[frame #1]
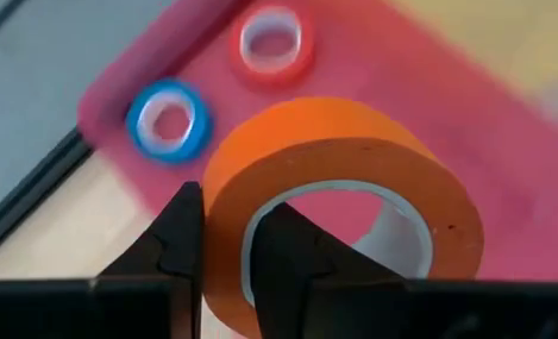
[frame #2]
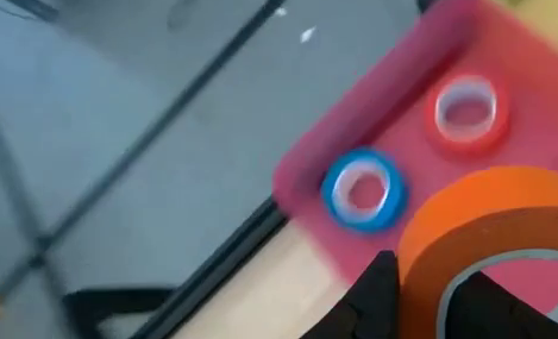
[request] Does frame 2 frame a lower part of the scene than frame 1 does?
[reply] no
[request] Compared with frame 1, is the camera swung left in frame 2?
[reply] yes
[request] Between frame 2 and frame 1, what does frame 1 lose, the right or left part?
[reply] left
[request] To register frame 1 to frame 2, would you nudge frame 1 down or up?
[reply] down
